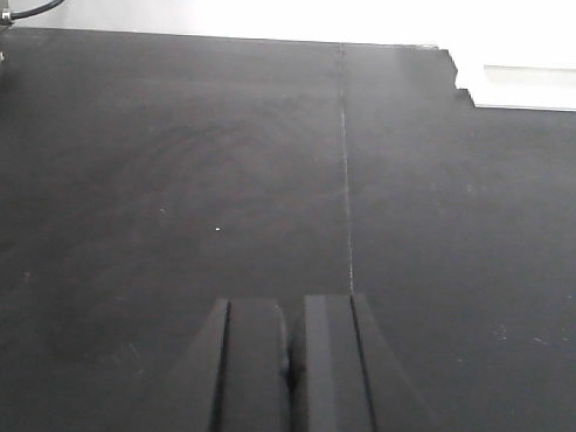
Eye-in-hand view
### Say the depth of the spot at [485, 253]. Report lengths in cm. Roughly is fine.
approx. 39 centimeters

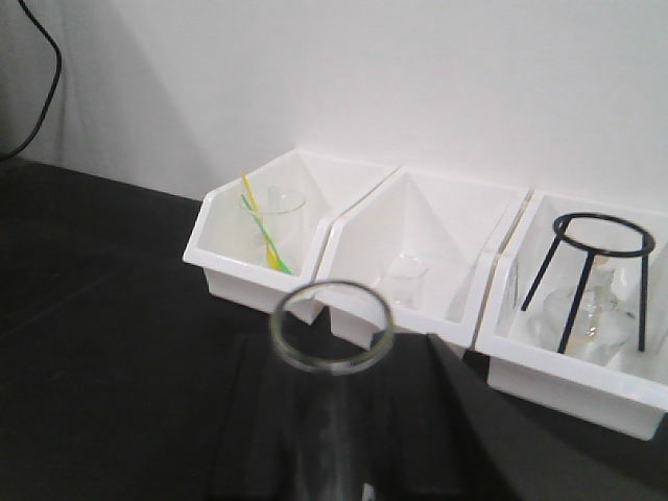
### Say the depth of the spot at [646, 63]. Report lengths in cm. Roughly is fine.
approx. 49 centimeters

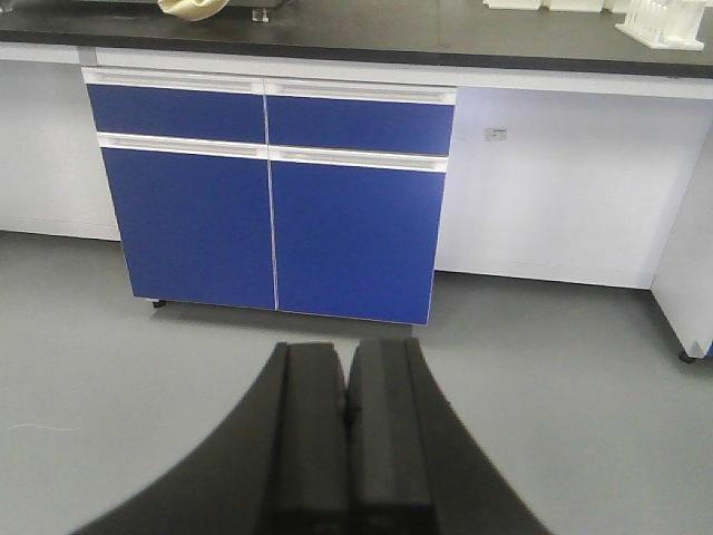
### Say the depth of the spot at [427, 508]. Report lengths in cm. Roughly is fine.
approx. 7 centimeters

